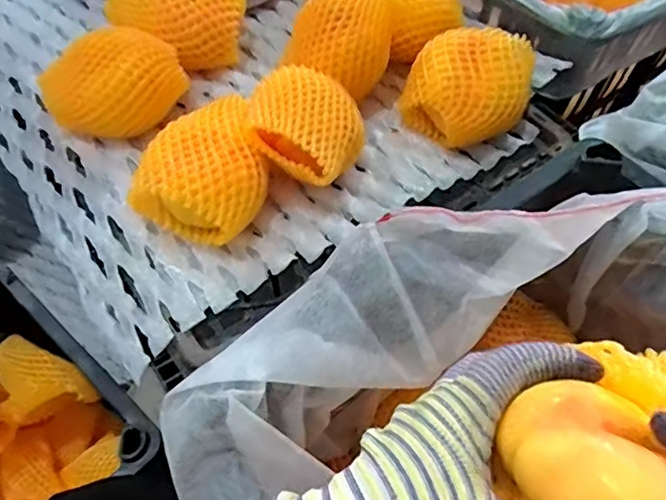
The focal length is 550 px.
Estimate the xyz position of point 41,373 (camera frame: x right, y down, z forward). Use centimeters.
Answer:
(-31.6, 13.4, 59.3)

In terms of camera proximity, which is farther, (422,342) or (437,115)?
(437,115)

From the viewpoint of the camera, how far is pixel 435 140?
18.12 inches

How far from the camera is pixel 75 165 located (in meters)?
0.438

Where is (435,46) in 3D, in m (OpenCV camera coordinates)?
(0.083, -0.164, 0.441)

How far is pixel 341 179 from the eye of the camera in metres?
0.433

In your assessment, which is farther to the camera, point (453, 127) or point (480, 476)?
point (453, 127)

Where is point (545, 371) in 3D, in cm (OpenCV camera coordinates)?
(9.1, 5.2, 23.3)

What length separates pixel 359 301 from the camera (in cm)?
32.6

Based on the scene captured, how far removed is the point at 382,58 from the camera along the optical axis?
44.8 cm

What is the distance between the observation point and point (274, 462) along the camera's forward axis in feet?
0.919

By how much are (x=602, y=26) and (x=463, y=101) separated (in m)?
0.161

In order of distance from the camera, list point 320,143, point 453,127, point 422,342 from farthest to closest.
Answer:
1. point 453,127
2. point 320,143
3. point 422,342

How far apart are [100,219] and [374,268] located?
21.2 cm

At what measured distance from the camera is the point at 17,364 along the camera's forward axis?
0.596m

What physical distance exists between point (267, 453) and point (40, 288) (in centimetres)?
72.4

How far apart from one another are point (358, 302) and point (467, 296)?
6.5cm

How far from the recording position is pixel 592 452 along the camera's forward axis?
19.2 centimetres

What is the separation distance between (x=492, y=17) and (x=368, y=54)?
183 millimetres

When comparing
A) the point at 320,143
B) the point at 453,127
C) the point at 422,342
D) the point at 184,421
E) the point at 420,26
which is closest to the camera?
the point at 184,421

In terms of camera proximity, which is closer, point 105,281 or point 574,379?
point 574,379

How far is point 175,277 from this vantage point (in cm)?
37.1

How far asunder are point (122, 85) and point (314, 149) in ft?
0.537
